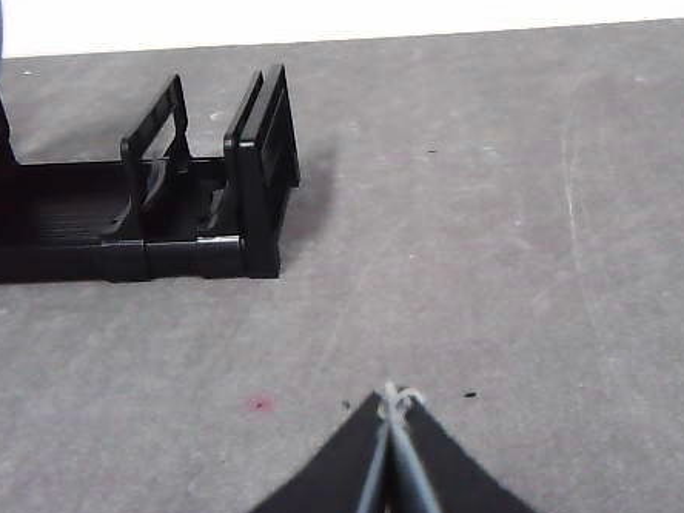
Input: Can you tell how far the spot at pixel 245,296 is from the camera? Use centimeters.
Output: around 36.6 cm
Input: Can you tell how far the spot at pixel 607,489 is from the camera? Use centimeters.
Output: around 24.4 cm
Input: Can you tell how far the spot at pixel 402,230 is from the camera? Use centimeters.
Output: around 40.7 cm
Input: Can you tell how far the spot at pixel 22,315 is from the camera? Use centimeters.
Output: around 36.8 cm
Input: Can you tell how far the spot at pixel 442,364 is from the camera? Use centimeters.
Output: around 30.7 cm
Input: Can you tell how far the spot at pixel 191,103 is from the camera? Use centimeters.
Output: around 60.9 cm
